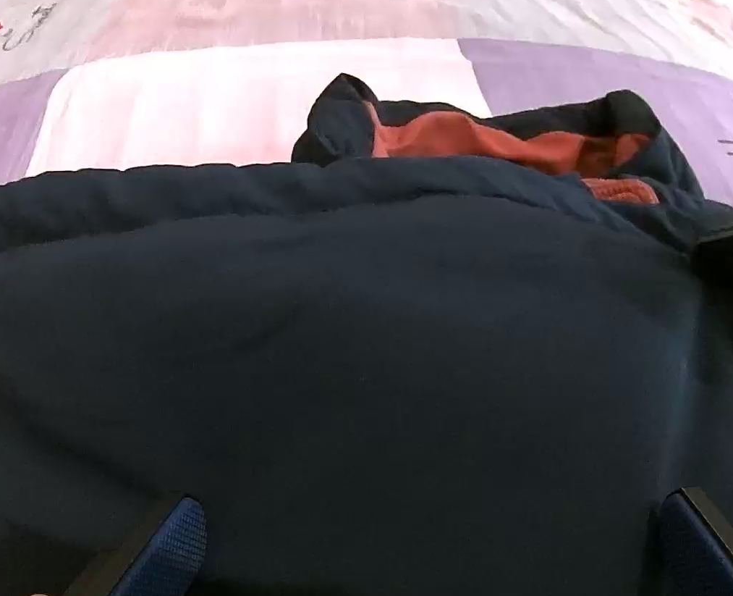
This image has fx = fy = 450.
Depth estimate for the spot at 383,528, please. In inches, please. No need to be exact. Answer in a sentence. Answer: In this image, the depth of the spot at 383,528 is roughly 4 in.
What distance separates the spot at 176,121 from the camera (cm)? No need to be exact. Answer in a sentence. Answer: The spot at 176,121 has a depth from the camera of 23 cm.
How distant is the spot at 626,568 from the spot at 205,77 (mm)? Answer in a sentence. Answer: The segment joining the spot at 205,77 and the spot at 626,568 has a length of 301 mm.
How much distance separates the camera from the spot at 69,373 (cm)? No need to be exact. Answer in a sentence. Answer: From the viewpoint of this photo, the spot at 69,373 is 12 cm away.
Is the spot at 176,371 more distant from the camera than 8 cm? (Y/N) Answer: Y
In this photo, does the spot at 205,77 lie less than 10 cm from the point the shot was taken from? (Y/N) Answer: N
